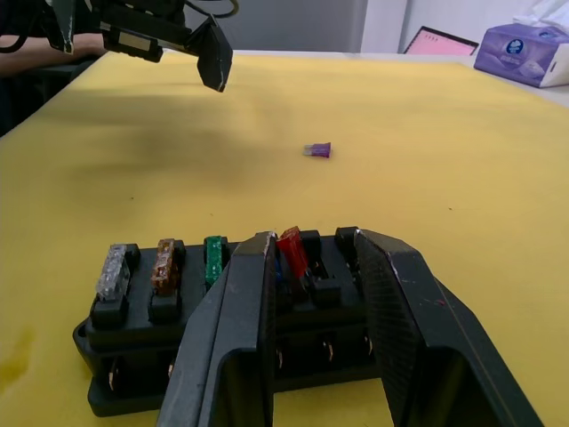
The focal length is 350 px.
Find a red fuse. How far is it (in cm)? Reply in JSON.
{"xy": [292, 253], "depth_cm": 10.7}
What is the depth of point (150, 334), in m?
0.097
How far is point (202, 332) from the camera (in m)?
0.062
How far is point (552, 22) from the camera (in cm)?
50.5
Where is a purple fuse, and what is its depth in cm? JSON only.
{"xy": [317, 149], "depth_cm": 23.1}
